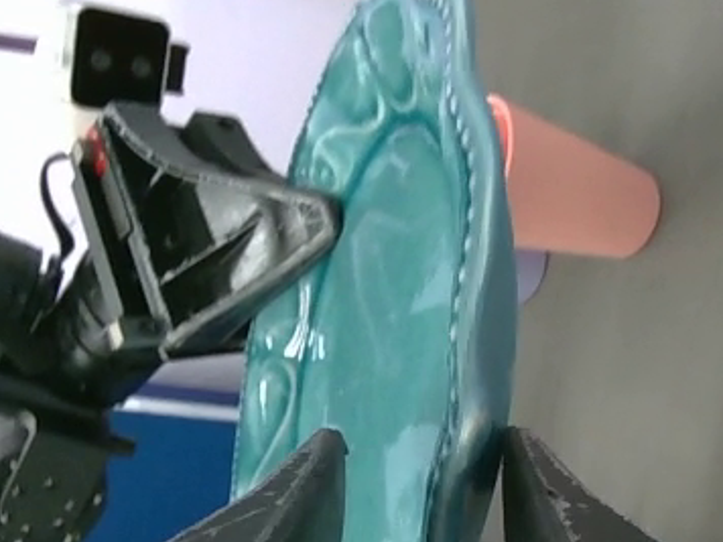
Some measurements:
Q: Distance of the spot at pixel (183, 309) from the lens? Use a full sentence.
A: Looking through the camera, the spot at pixel (183, 309) is about 296 mm away.
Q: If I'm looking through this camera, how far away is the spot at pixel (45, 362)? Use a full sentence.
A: Looking through the camera, the spot at pixel (45, 362) is about 369 mm away.
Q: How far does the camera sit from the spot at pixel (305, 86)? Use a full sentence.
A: From where the picture was taken, the spot at pixel (305, 86) is about 854 mm away.
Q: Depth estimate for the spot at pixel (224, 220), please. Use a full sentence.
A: In this image, the depth of the spot at pixel (224, 220) is roughly 290 mm.
